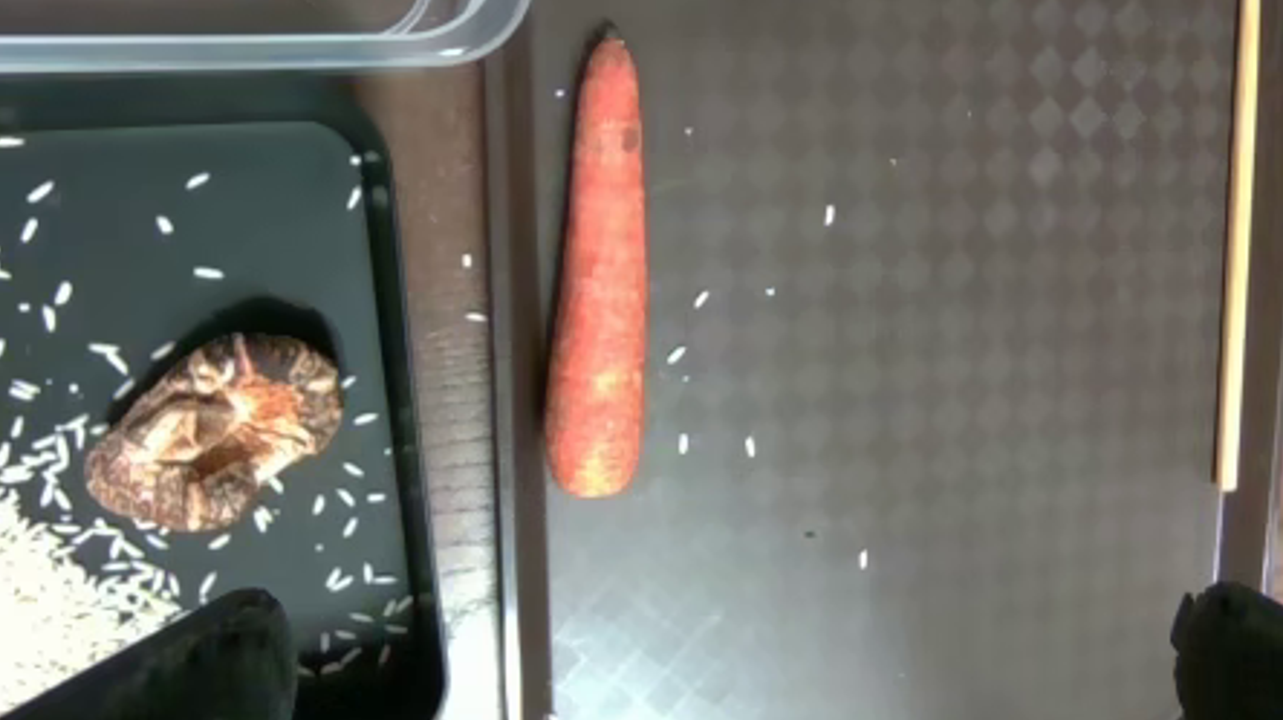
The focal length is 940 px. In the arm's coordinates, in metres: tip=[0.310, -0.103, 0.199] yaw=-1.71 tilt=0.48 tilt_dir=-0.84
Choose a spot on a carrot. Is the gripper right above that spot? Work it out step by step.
Carrot: pixel (599, 342)
Spot straight below the gripper: (528, 352)
Error right in the picture ≈ 0.019 m
Error up in the picture ≈ 0.005 m
Picture right, in the arm's axes = (cos(yaw), sin(yaw)) = (cos(-1.71), sin(-1.71)) = (-0.139, -0.990)
Picture up, in the arm's axes = (-sin(yaw), cos(yaw)) = (0.990, -0.139)
Move = error right × picture right + error up × picture up = 0.019 × (-0.139, -0.990) + 0.005 × (0.990, -0.139) = (0.002, -0.020) m
Goal = tip + move = (0.310, -0.103) + (0.002, -0.020) = (0.312, -0.123) m
Distance to move = √(0.002² + (-0.020)²) = 0.02010 m
Lined up (within 0.02 m)? 0.02010 ≥ 0.02, so no
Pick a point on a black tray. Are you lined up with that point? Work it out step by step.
Black tray: pixel (836, 631)
Spot straight below the gripper: (528, 352)
Error right in the picture ≈ 0.108 m
Error up in the picture ≈ -0.105 m
Picture right, in the arm's axes = (cos(yaw), sin(yaw)) = (cos(-1.71), sin(-1.71)) = (-0.139, -0.990)
Picture up, in the arm's axes = (-sin(yaw), cos(yaw)) = (0.990, -0.139)
Move = error right × picture right + error up × picture up = 0.108 × (-0.139, -0.990) + (-0.105) × (0.990, -0.139) = (-0.119, -0.092) m
Goal = tip + move = (0.310, -0.103) + (-0.119, -0.092) = (0.191, -0.195) m
Distance to move = √((-0.119)² + (-0.092)²) = 0.150 m
Lined up (within 0.02 m)? 0.150 ≥ 0.02, so no
